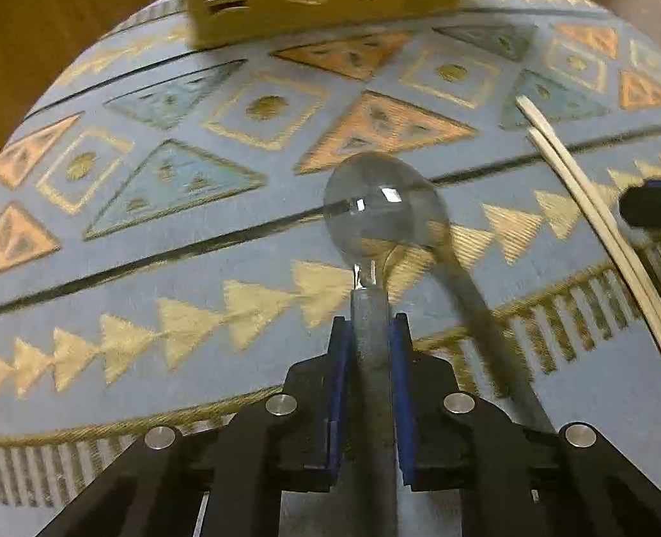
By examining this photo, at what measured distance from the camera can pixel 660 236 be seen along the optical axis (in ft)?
0.488

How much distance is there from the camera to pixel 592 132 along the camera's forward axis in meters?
0.176

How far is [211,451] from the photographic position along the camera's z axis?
0.242 feet

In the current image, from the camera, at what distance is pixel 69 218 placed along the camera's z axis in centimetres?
16.0

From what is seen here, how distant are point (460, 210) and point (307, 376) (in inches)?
3.93

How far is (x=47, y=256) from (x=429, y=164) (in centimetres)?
18.6

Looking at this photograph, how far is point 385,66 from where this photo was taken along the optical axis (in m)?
0.194

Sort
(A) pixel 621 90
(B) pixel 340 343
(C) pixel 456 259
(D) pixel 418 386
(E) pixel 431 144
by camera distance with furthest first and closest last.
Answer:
1. (A) pixel 621 90
2. (E) pixel 431 144
3. (C) pixel 456 259
4. (B) pixel 340 343
5. (D) pixel 418 386

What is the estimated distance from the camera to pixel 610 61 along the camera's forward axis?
207 mm

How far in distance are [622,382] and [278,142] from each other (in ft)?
0.606

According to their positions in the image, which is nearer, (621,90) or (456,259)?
(456,259)

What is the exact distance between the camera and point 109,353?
0.136m

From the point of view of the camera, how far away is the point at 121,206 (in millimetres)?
161

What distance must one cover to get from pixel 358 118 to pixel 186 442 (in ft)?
0.513

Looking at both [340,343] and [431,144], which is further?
[431,144]

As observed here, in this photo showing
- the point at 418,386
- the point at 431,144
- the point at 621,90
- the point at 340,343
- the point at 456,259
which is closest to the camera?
the point at 418,386

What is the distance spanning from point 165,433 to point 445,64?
219 millimetres

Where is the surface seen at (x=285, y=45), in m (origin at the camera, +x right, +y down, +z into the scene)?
(-0.029, -0.129, 0.203)

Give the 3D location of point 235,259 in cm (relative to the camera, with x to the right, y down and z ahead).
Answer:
(-3.7, -0.3, 15.0)

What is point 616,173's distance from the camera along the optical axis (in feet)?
0.539

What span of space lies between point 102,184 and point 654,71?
0.393 meters

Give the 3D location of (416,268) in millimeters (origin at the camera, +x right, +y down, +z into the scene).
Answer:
(33, 0, 147)

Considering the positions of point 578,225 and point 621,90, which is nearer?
point 578,225
